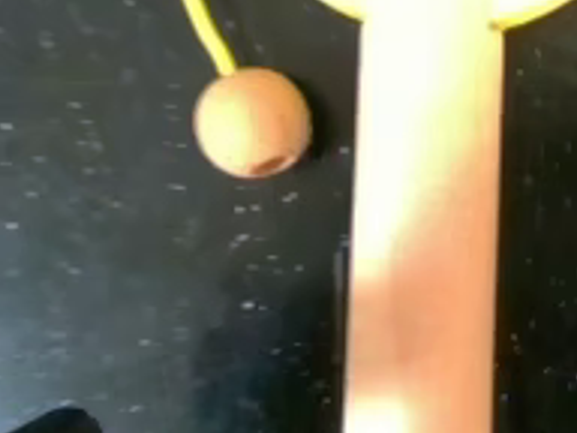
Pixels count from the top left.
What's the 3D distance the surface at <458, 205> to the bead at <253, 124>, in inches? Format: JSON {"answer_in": 1.0}
